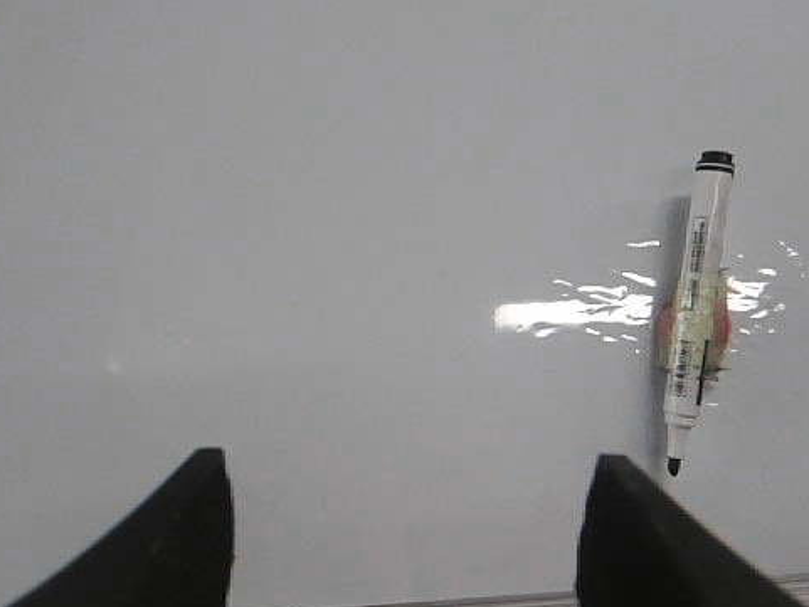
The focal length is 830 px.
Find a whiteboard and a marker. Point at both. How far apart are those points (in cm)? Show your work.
Whiteboard: at (310, 190), depth ≈ 38.7 cm
Marker: at (690, 353), depth ≈ 34.9 cm
Gap in the image plane ≈ 17.9 cm
Depth gap = 38.7 - 34.9 = 3.8 cm
Total distance = √(gap in the image plane² + depth gap²) = √(17.9² + 3.8²) = 18.3 cm
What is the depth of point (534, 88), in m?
0.387
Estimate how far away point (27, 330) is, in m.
0.386
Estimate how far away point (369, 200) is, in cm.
38.5
